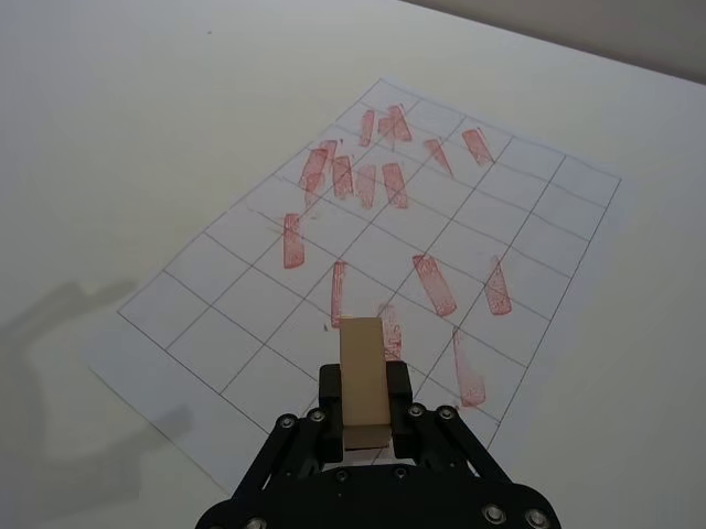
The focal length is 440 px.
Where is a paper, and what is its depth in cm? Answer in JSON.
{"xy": [420, 217], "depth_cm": 27.0}
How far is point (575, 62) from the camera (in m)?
0.35
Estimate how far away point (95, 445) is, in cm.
20.9
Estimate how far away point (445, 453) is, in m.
0.14
